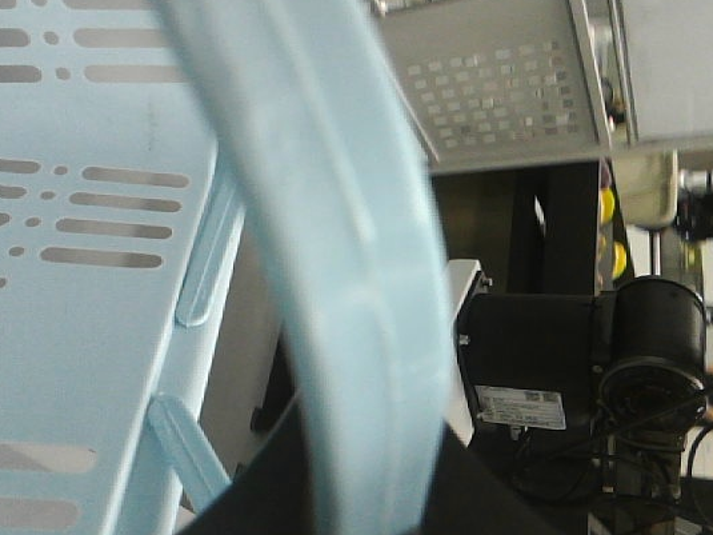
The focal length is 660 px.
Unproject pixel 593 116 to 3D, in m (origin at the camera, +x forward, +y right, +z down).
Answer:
(1.245, 0.451, -0.286)

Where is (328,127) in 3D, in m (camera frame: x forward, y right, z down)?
(0.061, -0.003, -0.013)

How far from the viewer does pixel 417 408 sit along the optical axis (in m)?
0.066

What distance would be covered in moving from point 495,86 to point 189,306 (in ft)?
3.613

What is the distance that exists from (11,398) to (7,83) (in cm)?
14.6

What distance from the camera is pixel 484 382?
0.432 m

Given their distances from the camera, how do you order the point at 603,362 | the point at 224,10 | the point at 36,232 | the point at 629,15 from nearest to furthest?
the point at 224,10
the point at 36,232
the point at 603,362
the point at 629,15

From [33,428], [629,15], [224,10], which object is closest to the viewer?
[224,10]

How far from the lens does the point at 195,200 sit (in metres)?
0.276

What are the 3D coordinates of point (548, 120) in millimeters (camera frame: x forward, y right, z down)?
(1287, 377, -288)

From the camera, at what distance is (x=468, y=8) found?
109.1 cm

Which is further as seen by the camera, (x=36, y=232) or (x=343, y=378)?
(x=36, y=232)

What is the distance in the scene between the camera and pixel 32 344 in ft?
0.790

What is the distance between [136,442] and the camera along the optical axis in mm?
214

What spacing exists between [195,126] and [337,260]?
9.85 inches

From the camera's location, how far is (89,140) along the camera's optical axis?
0.293 metres

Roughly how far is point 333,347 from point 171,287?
200mm

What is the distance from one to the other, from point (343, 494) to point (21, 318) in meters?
0.219

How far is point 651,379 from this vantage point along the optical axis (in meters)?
0.381

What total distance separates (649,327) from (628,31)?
83.0cm

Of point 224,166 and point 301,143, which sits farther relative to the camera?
point 224,166

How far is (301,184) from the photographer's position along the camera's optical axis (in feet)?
0.195

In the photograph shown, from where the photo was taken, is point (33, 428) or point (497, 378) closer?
point (33, 428)
